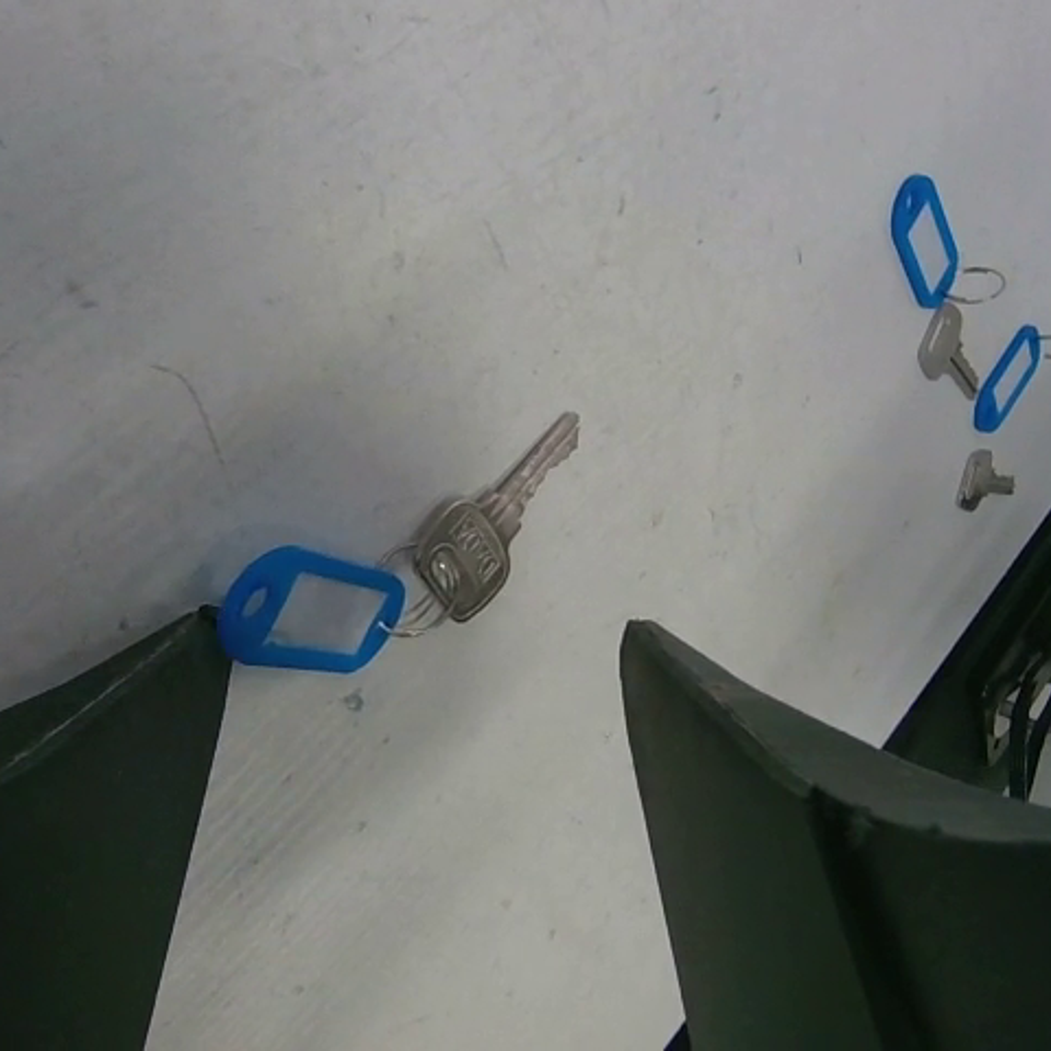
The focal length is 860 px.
<question>In the picture, if the smaller key at (942, 351) slid a little to the right, would the sideways gap between the smaller key at (942, 351) and the silver key at (465, 537) widen? Return JSON.</question>
<answer>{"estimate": "yes"}</answer>
<question>Using a camera frame where z increases straight out from the lens, is the z value of the silver key at (465, 537) smaller than that of the smaller key at (942, 351)? Return JSON.</question>
<answer>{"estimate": "yes"}</answer>
<question>If a reach ended at the silver key at (465, 537) instead of the smaller key at (942, 351), which way must the arm go to fix it, left or right? Return JSON.</question>
<answer>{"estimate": "right"}</answer>
<question>Would cropping away the left half of this picture keep the oblong blue-rimmed key tag at (250, 611) in view? Return JSON.</question>
<answer>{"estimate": "no"}</answer>
<question>If this photo were printed as a transparency, would the oblong blue-rimmed key tag at (250, 611) appear on the right or left when viewed face-up? Return JSON.</question>
<answer>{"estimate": "left"}</answer>
<question>Starting at the camera, which would the arm touch after the longer straight move, the silver key at (465, 537) or the smaller key at (942, 351)? Return JSON.</question>
<answer>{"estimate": "the smaller key"}</answer>
